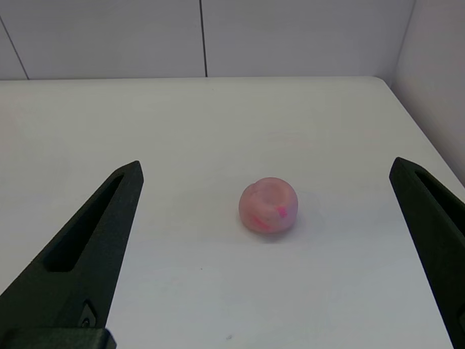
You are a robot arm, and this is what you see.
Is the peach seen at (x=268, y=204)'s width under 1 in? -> no
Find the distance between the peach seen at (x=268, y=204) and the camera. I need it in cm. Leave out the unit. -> 33.9
